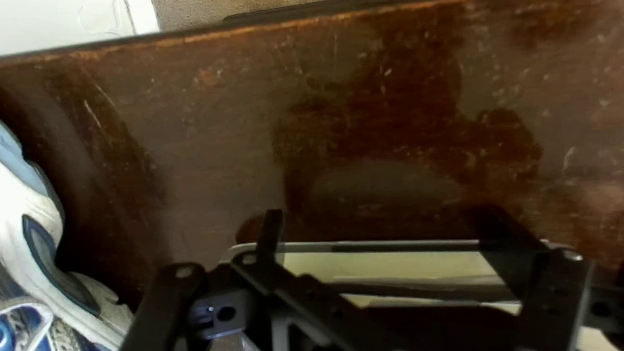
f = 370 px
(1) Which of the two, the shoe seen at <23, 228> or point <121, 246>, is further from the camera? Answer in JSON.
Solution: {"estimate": "point <121, 246>"}
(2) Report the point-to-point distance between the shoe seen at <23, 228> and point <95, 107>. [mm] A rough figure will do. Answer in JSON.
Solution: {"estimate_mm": 64}
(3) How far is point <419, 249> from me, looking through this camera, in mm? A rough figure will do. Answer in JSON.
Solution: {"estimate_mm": 167}
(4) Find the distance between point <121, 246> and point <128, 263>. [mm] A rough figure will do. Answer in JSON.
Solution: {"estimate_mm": 11}
